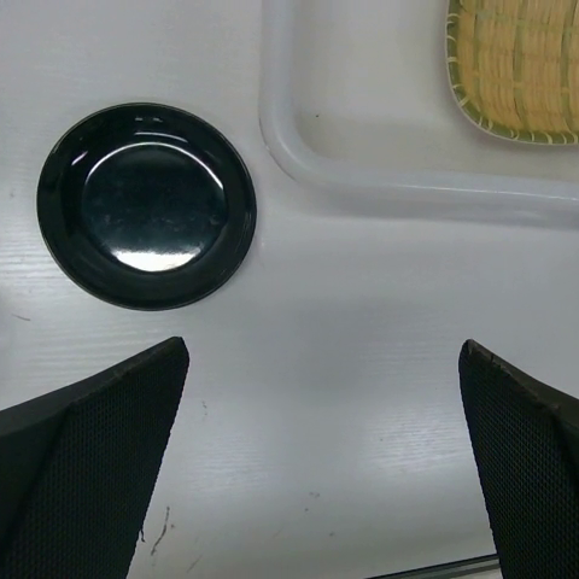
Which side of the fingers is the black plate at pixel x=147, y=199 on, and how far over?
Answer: Left: 13.8 centimetres.
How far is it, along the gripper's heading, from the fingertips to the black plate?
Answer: 19.4 centimetres.
